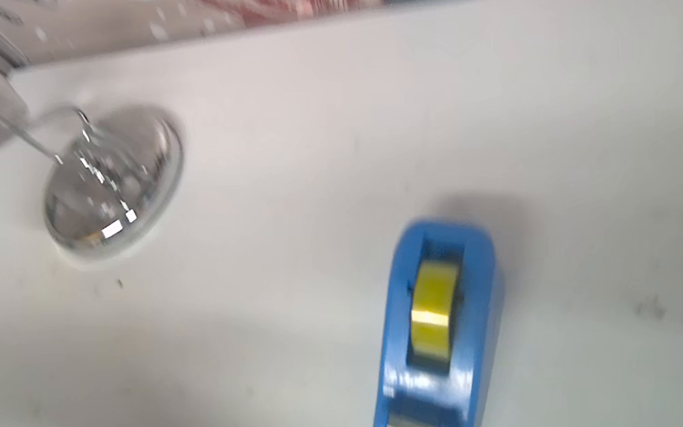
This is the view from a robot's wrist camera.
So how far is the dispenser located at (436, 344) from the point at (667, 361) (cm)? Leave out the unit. 11.9
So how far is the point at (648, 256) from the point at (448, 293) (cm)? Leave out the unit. 12.7
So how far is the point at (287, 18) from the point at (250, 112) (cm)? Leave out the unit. 13.9
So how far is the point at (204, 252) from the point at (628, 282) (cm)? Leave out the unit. 28.6
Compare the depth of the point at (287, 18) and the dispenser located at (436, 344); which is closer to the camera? dispenser located at (436, 344)
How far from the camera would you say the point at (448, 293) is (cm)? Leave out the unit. 23.2
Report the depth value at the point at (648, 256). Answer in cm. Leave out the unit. 27.3
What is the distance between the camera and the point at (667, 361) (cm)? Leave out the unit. 25.0
